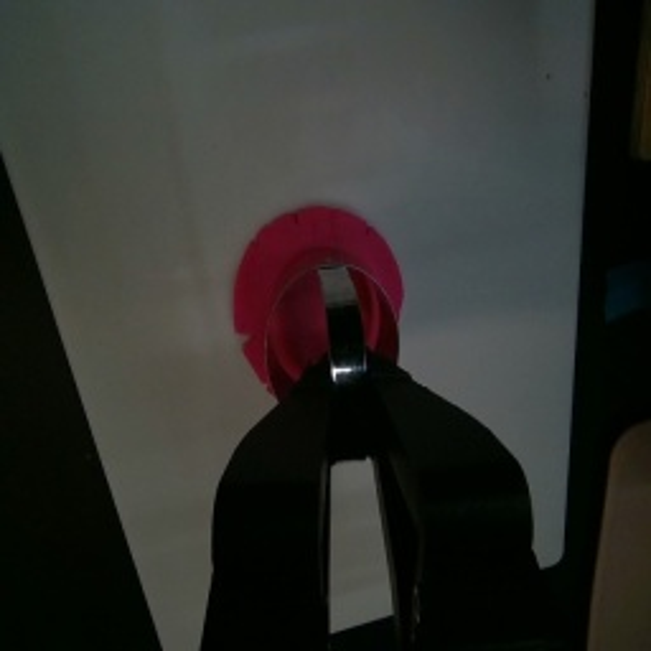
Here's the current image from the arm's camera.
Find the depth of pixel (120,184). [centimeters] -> about 17.9 centimeters
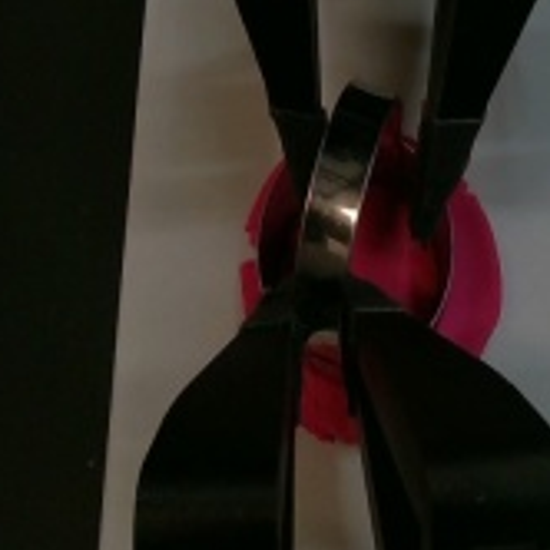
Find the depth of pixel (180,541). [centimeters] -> about 7.1 centimeters
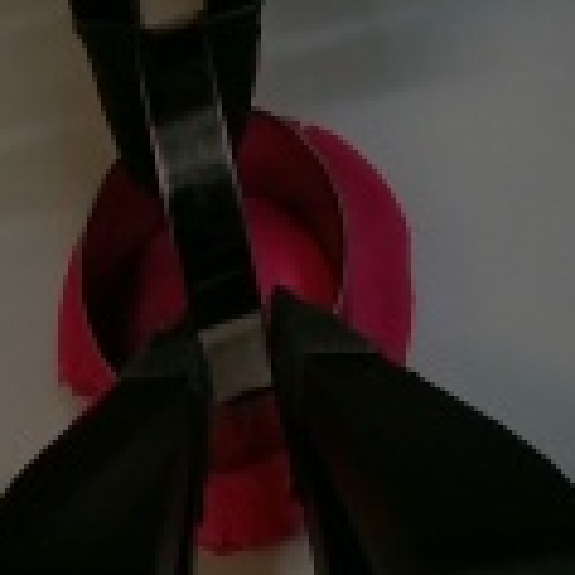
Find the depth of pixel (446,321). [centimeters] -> about 15.9 centimeters
